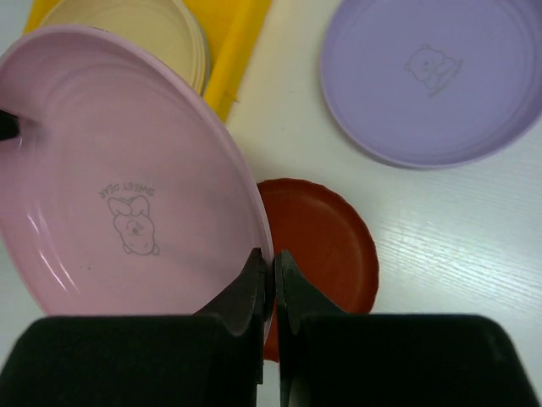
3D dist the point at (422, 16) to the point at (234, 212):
29.1 centimeters
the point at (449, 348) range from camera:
3.2 centimeters
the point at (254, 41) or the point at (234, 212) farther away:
the point at (254, 41)
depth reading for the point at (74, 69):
15.1 centimeters
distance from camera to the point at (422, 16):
31.2 centimeters
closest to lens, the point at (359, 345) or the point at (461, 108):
the point at (359, 345)
